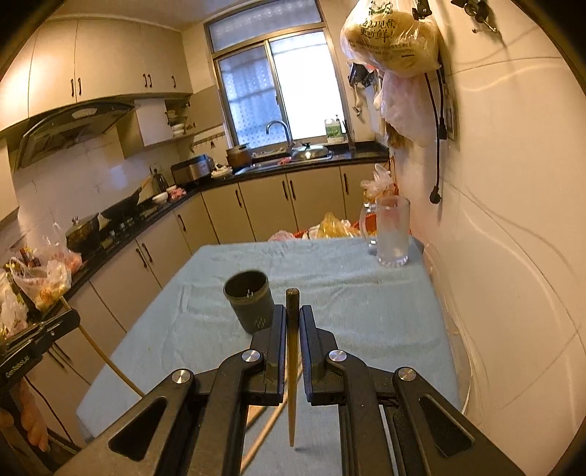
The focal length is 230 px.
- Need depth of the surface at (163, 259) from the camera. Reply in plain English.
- The surface at (163, 259) sits about 1.29 meters away.
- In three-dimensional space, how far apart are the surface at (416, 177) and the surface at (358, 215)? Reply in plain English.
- That's roughly 0.74 meters.
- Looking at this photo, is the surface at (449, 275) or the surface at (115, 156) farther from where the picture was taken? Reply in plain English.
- The surface at (115, 156) is more distant.
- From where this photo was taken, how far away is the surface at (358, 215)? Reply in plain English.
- 1.52 meters.
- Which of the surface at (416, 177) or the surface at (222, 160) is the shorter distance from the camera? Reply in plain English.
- That's the surface at (416, 177).
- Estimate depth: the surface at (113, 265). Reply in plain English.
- Its depth is about 0.91 meters.
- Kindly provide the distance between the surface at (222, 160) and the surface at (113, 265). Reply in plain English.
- About 1.51 meters.
